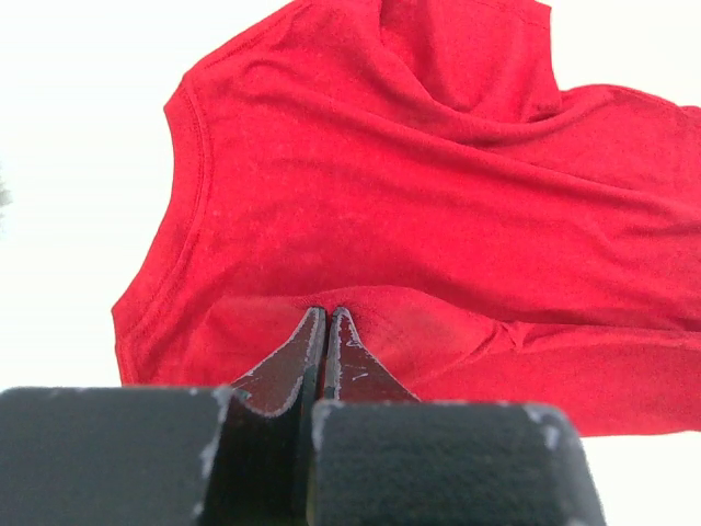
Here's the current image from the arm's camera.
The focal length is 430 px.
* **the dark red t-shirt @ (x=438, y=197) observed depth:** 33.5 cm.
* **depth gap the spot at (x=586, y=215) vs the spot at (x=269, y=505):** 32.3 cm.
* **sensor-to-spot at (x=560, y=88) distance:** 37.9 cm.
